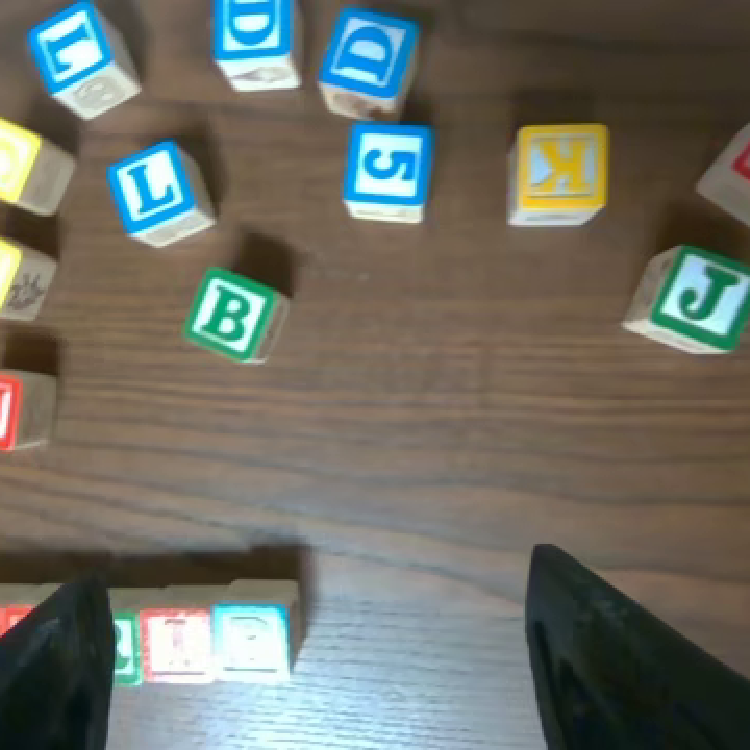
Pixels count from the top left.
Operator: Which direction, right or left, should a viewer glance to move from the yellow cube at (x=17, y=167) over to the yellow-faced cube at (x=559, y=157) in this picture?
Robot: right
Operator: Splitting the picture with one vertical line so the yellow cube at (x=17, y=167) and the yellow-faced cube at (x=559, y=157) land on different sides, which side gets the yellow cube at (x=17, y=167): left or right?
Robot: left
